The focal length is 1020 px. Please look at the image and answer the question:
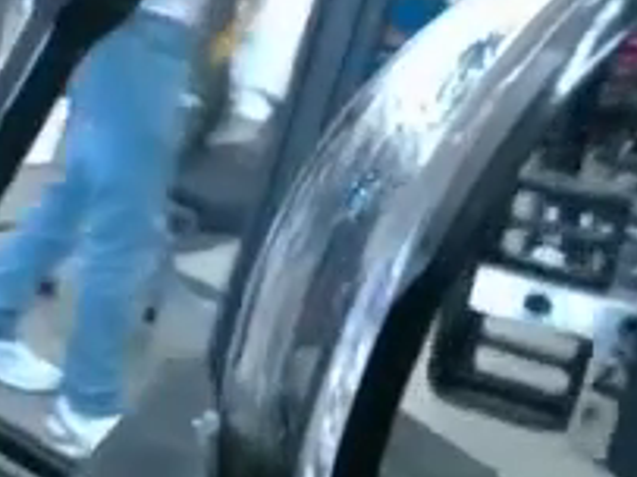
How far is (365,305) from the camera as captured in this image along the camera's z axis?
0.080m

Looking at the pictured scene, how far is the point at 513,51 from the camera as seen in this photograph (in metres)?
0.085

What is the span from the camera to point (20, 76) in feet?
2.270

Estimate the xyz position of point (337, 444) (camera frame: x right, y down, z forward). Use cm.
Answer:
(0.1, 1.5, 7.8)

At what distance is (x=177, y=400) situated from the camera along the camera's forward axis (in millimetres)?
94

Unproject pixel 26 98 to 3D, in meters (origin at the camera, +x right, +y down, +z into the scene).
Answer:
(-0.207, -0.099, 0.697)

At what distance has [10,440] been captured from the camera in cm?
74.0

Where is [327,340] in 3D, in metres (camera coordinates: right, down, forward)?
(0.000, 0.008, 0.083)

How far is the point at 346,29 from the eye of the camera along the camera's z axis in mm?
555

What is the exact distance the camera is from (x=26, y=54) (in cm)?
69.3

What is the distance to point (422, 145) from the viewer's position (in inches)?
3.43

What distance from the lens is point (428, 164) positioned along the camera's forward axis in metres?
0.084
